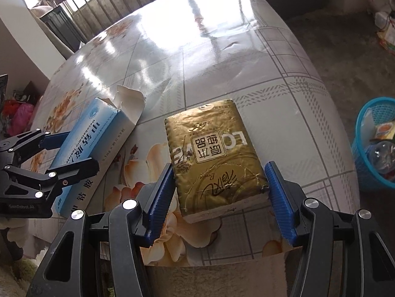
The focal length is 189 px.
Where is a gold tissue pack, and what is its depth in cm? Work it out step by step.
Pixel: (214, 156)
Edges: (173, 172), (253, 147)
Size in pixels = sqrt((253 - 173)^2 + (172 - 147)^2) = 84 px
Actual size: about 4.9 cm
Distance from the camera = focal length * actual size / size in pixels = 189 * 4.9 / 84 = 11.0 cm
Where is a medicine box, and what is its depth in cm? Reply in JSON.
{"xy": [101, 131], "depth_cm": 15.1}
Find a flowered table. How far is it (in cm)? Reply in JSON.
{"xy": [217, 47], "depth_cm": 21.4}
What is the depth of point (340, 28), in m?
0.84
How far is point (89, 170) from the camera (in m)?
0.13
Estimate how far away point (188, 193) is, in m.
0.10
